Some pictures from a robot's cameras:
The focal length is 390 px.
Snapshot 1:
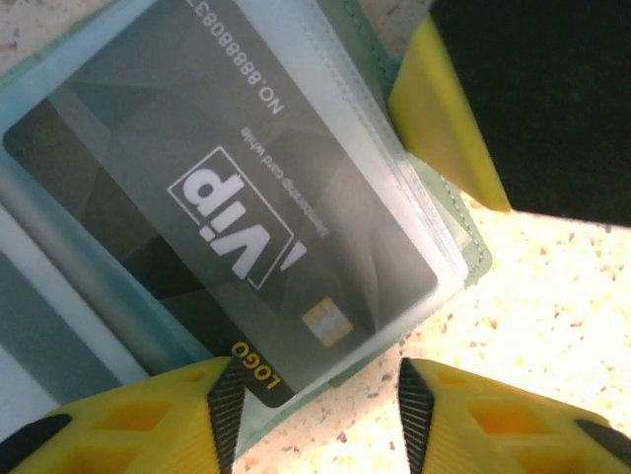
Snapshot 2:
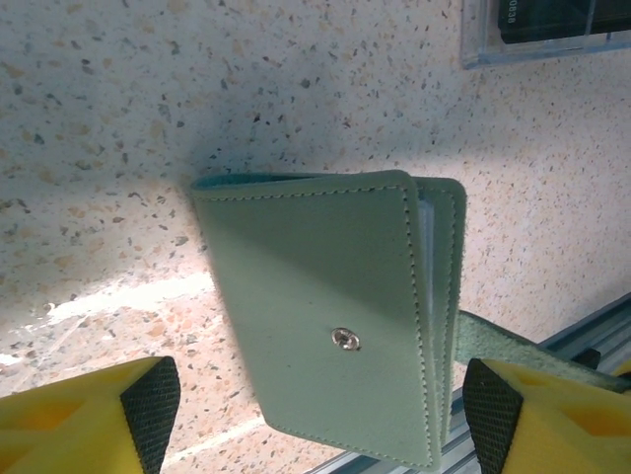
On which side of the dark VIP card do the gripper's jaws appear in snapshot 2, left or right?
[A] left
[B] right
A
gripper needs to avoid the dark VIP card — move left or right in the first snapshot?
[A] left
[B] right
B
